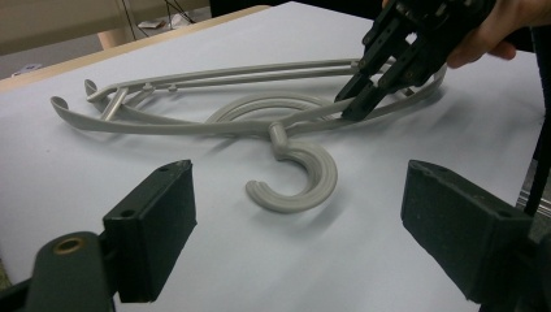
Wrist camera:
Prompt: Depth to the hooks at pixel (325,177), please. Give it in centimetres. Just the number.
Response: 23.2

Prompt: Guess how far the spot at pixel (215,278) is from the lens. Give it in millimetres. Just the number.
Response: 174

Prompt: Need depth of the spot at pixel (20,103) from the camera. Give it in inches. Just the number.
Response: 12.5

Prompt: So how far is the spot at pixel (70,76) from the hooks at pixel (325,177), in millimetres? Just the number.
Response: 360

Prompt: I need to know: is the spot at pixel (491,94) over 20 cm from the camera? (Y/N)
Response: Y

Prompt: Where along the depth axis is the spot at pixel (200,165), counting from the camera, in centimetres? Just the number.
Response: 24.9

